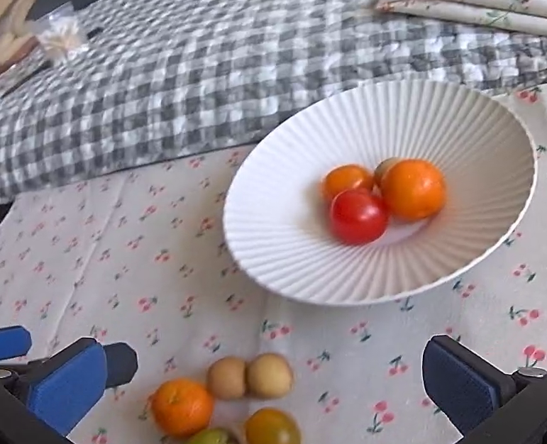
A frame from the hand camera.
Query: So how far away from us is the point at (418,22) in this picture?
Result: 45 centimetres
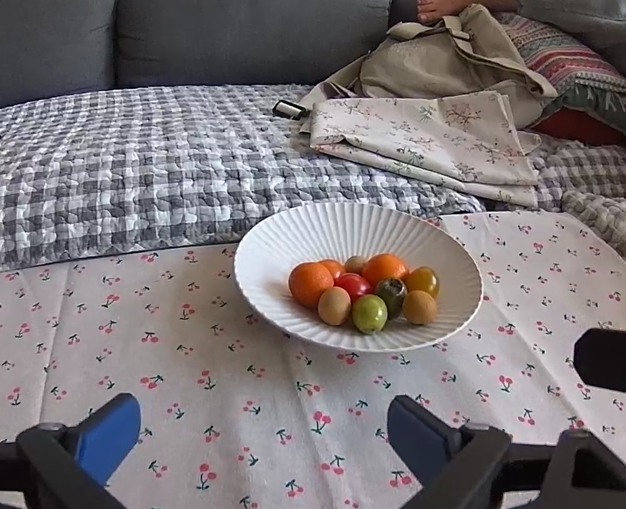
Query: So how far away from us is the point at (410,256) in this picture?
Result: 45 centimetres
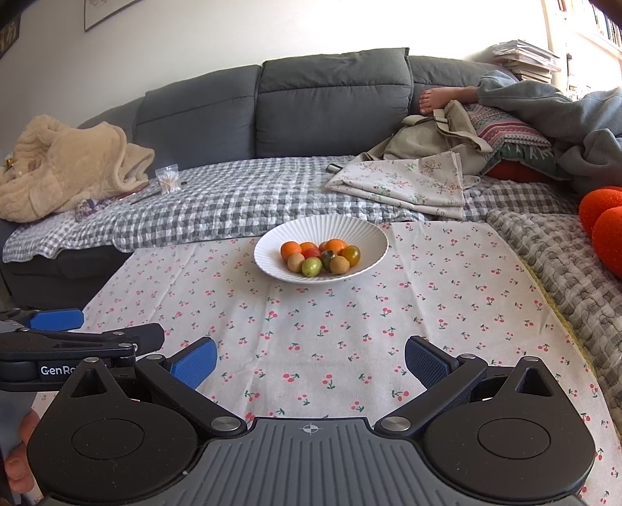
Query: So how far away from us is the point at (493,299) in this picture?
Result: 36 centimetres
